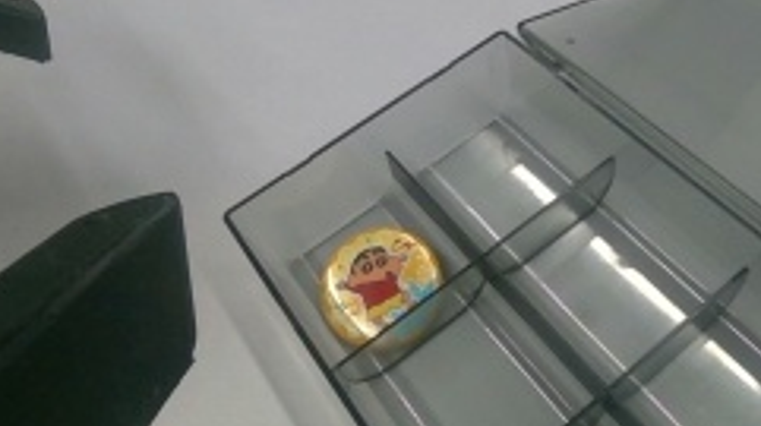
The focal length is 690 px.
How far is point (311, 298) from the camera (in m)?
0.253
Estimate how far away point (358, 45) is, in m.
0.332
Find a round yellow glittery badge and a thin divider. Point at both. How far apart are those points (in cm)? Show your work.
Round yellow glittery badge: at (383, 276), depth ≈ 24.4 cm
Thin divider: at (513, 250), depth ≈ 23.7 cm
Gap across the image ≈ 4.6 cm
Depth gap = 24.4 − 23.7 = 0.7 cm
Straight-line distance = √(gap across the image² + depth gap²) = √(4.6² + 0.7²) = 4.7 cm
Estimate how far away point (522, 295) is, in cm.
23.1
